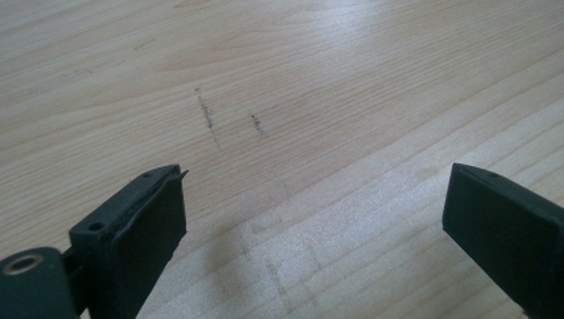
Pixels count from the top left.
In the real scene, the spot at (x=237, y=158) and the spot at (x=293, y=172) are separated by 1 inch, point to point.
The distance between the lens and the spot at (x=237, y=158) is 5 inches.
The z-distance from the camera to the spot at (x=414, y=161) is 5 inches.
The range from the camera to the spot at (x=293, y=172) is 5 inches.
